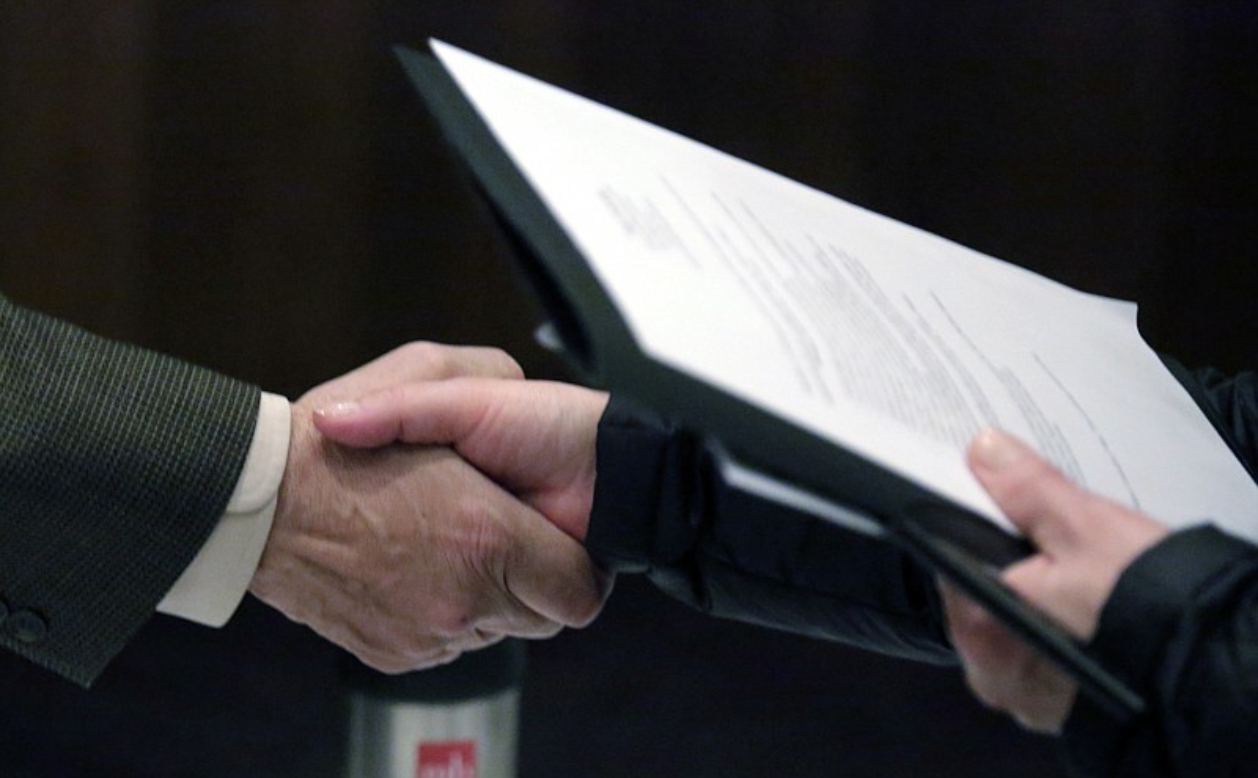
- Which one is farther, camera-wise: the black folder near (736, 418) or the black jacket sleeve near (750, 547)?
= black jacket sleeve
- Compute the depth of the black sleeve cuff near (642, 491) in camera coordinates. Answer in cm. Just the number.
= 93.5
- The length of the black folder near (736, 418) is what? Answer in cm. Just the number.
= 26.9
